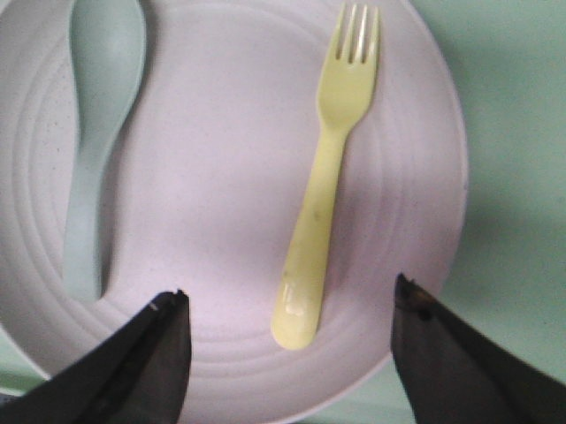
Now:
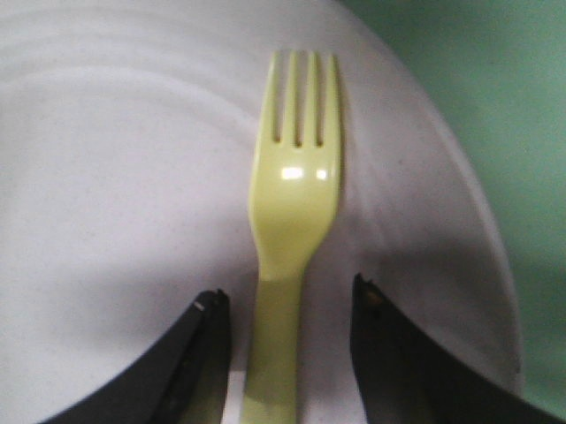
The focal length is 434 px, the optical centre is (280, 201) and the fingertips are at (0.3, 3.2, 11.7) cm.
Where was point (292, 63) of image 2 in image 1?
[353, 11]
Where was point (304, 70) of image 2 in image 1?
[360, 16]
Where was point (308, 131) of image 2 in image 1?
[357, 54]
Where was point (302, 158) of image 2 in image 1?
[352, 71]
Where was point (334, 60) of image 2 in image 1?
[378, 11]
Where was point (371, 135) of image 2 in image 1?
[395, 59]
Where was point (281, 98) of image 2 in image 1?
[343, 33]
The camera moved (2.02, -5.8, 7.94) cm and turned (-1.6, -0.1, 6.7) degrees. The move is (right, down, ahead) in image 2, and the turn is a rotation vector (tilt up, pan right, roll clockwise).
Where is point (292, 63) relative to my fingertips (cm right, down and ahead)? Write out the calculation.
In image 1: (353, 11)
Lens distortion: small
Without the rotation = (353, 11) rotated by (1.6, 0.1, -6.7) degrees = (331, -11)
Parallax in y = -11 - 63 = -74 px
Pixels from centre = -11 - 201 = -212 px
Depth = (focal length × move down - pixels from centre × move ahead) / parallax = (434 × (-5.8) - (-212) × 7.94) / (-74) = (-2517.2 - (-1683.28)) / (-74) = -833.92 / (-74) = 11.3 cm
Right of the camera = (x - centre x) × depth / focal length = (292 - 280) × 11.3 / 434 = 0.3 cm
Down from the camera = (y - centre y) × depth / focal length = (63 - 201) × 11.3 / 434 = -3.6 cm
From the fingertips = (right, down, depth) - fingertips = (0.3, -3.6, 11.3) - (0.3, 3.2, 11.7) = (0.0, -6.8, -0.4) cm
Between the fingers? no
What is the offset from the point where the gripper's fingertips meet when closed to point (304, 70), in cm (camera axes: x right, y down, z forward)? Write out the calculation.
In image 1: (360, 16)
Lens distortion: small
Without the rotation = (360, 16) rotated by (1.6, 0.1, -6.7) degrees = (339, -7)
Parallax in y = -7 - 70 = -77 px
Pixels from centre = -7 - 201 = -208 px
Depth = (focal length × move down - pixels from centre × move ahead) / parallax = (434 × (-5.8) - (-208) × 7.94) / (-77) = (-2517.2 - (-1651.52)) / (-77) = -865.68 / (-77) = 11.2 cm
Right of the camera = (x - centre x) × depth / focal length = (304 - 280) × 11.2 / 434 = 0.6 cm
Down from the camera = (y - centre y) × depth / focal length = (70 - 201) × 11.2 / 434 = -3.4 cm
From the fingertips = (right, down, depth) - fingertips = (0.6, -3.4, 11.2) - (0.3, 3.2, 11.7) = (0.3, -6.6, -0.5) cm
Between the fingers? no
